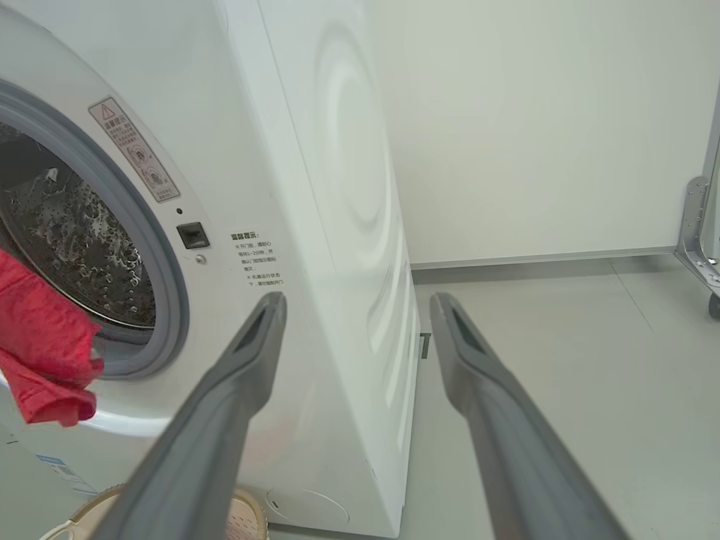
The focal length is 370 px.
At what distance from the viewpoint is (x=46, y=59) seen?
23.8 cm

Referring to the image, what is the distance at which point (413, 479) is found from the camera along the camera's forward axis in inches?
21.18

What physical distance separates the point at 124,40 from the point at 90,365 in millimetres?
246

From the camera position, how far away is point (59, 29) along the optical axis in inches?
8.52

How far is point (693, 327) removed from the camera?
69.7 cm

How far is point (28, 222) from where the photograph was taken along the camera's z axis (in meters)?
0.431

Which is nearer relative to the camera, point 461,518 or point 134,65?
point 134,65

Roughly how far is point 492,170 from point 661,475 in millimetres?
604

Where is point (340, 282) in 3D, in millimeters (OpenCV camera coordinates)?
(-19, 11, 330)

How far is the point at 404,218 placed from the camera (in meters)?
0.898

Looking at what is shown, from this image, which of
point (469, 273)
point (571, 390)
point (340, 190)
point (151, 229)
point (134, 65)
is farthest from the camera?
point (469, 273)

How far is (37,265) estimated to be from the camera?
455 millimetres

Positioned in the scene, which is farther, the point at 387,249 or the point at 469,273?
the point at 469,273

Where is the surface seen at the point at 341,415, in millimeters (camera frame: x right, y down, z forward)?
(-18, 136, 334)

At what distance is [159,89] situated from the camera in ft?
0.730

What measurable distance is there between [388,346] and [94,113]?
1.288 ft

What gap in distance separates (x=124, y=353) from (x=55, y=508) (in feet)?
1.530

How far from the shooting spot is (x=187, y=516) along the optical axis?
5.0 cm

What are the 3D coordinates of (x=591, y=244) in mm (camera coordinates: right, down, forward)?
(515, -57, 846)

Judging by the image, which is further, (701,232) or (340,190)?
(701,232)

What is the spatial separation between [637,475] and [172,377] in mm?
612

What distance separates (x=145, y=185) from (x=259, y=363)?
0.826 ft

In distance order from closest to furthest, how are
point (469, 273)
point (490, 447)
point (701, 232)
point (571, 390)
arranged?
point (490, 447) < point (571, 390) < point (701, 232) < point (469, 273)
